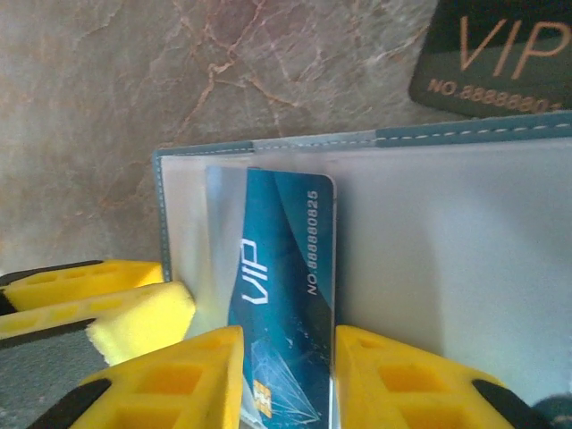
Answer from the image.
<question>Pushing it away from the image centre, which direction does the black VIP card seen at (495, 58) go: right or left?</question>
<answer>Right.</answer>
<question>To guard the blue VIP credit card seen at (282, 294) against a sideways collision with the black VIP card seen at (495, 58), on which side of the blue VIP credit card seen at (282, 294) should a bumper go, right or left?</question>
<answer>Right.</answer>
